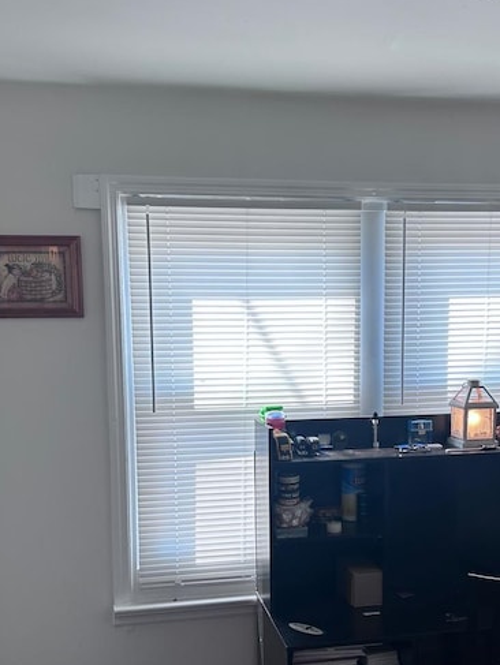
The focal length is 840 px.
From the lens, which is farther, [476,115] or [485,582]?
[476,115]

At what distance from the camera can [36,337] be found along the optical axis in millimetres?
2797

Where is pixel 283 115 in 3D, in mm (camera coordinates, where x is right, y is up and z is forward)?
(116, 727, 2924)

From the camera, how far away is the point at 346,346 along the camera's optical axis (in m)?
3.02

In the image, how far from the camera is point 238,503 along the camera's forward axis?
2972 millimetres

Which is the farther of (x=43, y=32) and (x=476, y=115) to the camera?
(x=476, y=115)

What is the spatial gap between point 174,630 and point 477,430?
4.16ft

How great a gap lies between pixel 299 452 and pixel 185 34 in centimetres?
130

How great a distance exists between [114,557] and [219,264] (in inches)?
42.2

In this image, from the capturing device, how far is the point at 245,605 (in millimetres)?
2924

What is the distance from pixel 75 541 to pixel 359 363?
1173 millimetres

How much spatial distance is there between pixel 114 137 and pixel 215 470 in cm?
117

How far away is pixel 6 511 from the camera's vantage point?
278 cm

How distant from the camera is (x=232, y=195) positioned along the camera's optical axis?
2.90 metres

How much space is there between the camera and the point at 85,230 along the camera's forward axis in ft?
9.25

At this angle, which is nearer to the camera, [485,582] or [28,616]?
[485,582]

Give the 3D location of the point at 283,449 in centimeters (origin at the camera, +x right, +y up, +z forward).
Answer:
(11, -38, 267)

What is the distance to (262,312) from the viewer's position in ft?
9.70

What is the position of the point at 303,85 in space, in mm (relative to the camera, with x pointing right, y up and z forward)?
(176, 783, 2771)

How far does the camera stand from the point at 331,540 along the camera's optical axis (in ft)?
9.09

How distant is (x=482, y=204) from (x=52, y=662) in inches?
86.8
